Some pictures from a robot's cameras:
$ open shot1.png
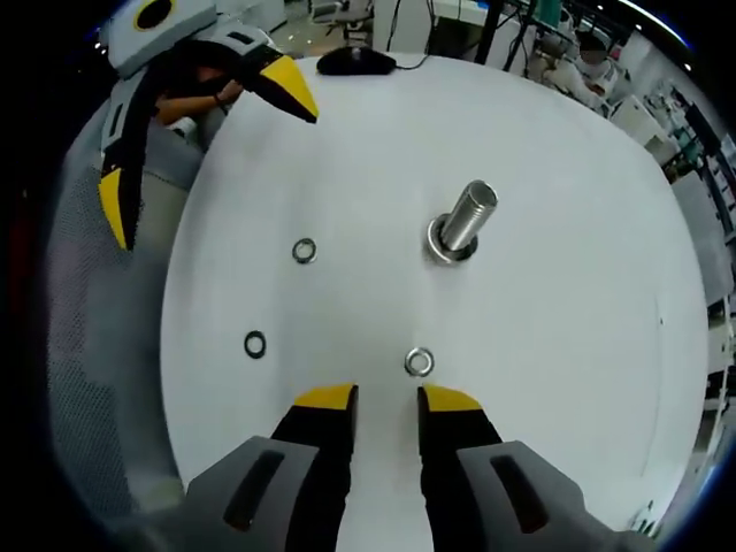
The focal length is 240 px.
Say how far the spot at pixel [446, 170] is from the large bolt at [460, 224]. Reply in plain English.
Between the spot at pixel [446, 170] and the large bolt at [460, 224], the distance is 9.2 cm.
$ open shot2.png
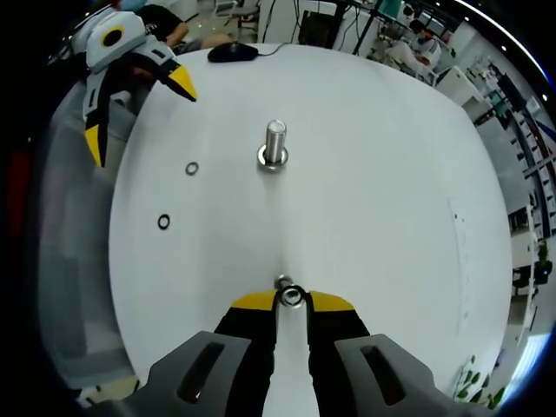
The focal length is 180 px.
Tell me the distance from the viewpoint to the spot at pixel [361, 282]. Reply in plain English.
The distance from the camera to the spot at pixel [361, 282] is 19.3 cm.
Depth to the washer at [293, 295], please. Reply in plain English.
The picture puts the washer at [293, 295] at a depth of 12.9 cm.
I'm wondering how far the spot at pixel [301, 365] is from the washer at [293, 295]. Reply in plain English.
As the crow flies, the washer at [293, 295] to the spot at pixel [301, 365] is 11.8 cm.
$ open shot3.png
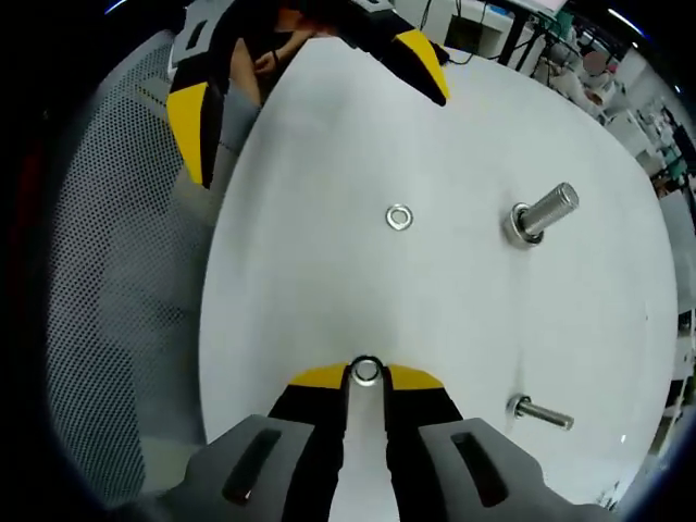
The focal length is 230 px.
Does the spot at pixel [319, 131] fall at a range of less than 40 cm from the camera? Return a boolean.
True
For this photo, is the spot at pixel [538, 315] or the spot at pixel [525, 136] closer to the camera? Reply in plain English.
For the spot at pixel [538, 315] versus the spot at pixel [525, 136], closer to the camera is the spot at pixel [538, 315].
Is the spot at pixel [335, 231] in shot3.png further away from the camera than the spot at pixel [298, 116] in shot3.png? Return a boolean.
False
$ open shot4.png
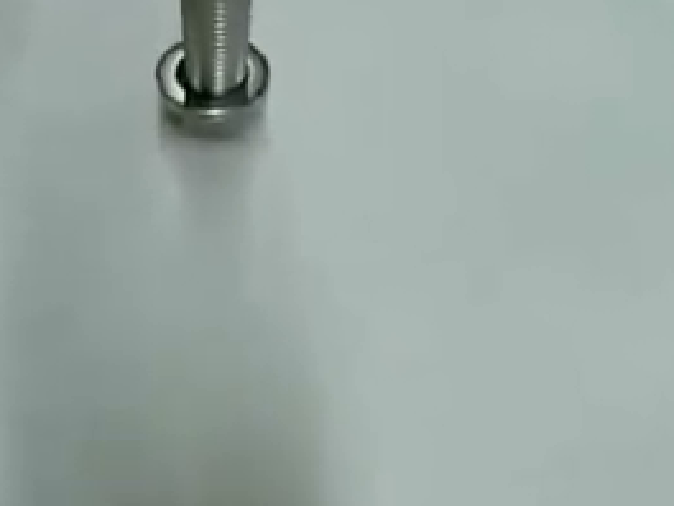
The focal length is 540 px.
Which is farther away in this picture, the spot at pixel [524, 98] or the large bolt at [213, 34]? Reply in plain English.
Of the spot at pixel [524, 98] and the large bolt at [213, 34], the one sitting further away is the spot at pixel [524, 98].
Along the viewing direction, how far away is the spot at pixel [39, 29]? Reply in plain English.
The spot at pixel [39, 29] lies at roughly 18.2 cm from the camera.
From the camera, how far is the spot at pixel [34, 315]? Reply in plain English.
Relative to the camera, the spot at pixel [34, 315] sits at a depth of 13.7 cm.
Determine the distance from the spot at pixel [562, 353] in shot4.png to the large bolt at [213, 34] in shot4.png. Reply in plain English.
Measured in 3D, the distance from the spot at pixel [562, 353] in shot4.png to the large bolt at [213, 34] in shot4.png is 14.3 cm.
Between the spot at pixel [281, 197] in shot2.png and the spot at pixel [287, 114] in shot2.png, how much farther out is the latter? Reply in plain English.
The spot at pixel [287, 114] in shot2.png sits deeper in the scene than the spot at pixel [281, 197] in shot2.png, by 3.6 cm.
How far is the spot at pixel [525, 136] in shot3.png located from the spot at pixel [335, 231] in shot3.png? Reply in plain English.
The actual distance between the spot at pixel [525, 136] in shot3.png and the spot at pixel [335, 231] in shot3.png is close to 25.2 cm.
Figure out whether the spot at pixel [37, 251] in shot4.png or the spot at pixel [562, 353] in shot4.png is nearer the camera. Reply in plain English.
Depth-wise, of the spot at pixel [562, 353] in shot4.png and the spot at pixel [37, 251] in shot4.png, the nearer is the spot at pixel [37, 251] in shot4.png.
